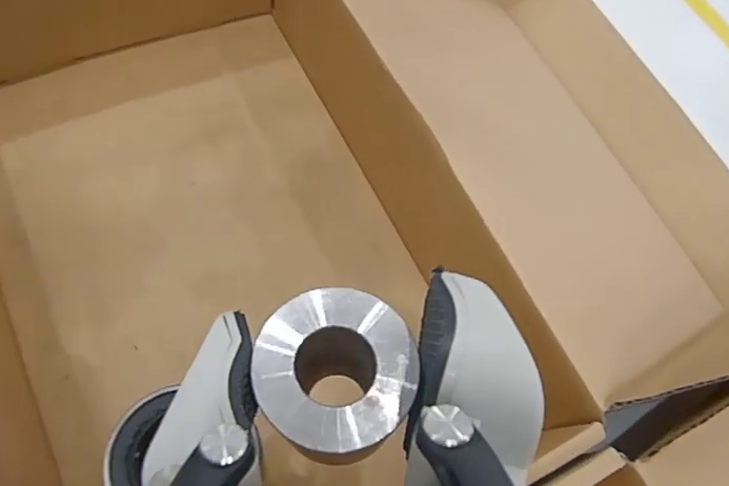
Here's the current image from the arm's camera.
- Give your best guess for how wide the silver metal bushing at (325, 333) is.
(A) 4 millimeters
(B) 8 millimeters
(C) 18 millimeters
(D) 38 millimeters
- D
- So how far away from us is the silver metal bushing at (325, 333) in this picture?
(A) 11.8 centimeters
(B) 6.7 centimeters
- A
